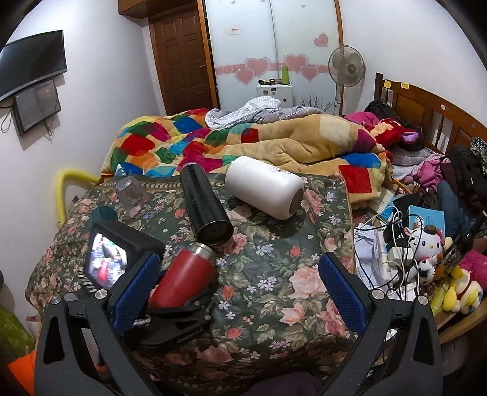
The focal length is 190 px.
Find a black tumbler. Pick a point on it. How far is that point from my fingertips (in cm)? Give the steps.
Where the fingertips would meet: at (239, 253), depth ≈ 12.9 cm
Black tumbler: at (212, 226), depth ≈ 28.3 cm
Forward = object depth - fingertip depth = 28.3 - 12.9 = 15.4 cm
Right of the fingertips ≈ -4.0 cm
Down from the fingertips ≈ 0.1 cm
Total distance = √(forward² + right² + down²) = √(15.4² + (-4.0)² + 0.1²) = 15.9 cm
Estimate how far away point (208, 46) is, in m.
1.492
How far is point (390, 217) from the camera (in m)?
0.517
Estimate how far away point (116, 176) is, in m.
0.665
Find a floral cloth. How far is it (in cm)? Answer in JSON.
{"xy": [278, 322], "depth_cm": 20.8}
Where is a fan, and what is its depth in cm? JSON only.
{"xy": [345, 62], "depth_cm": 110.4}
